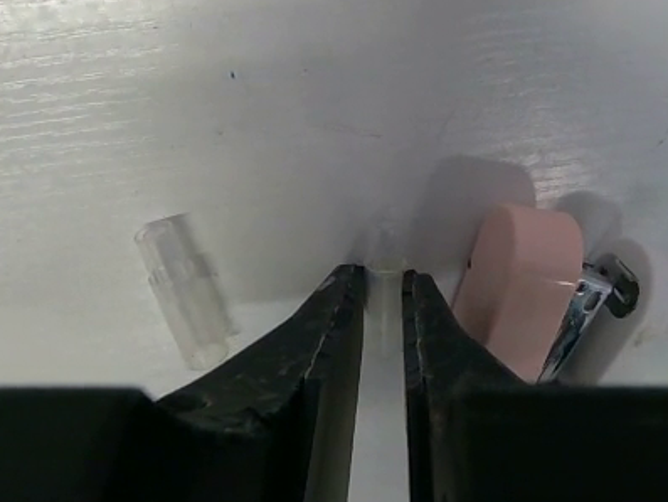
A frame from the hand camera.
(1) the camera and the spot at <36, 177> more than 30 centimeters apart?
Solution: no
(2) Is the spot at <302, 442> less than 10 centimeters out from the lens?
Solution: yes
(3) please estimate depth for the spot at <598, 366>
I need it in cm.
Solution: 16.1 centimeters
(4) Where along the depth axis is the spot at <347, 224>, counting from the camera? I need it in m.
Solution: 0.145 meters
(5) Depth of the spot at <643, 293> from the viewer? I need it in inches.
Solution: 6.1 inches
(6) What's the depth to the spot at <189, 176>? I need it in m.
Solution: 0.136 meters
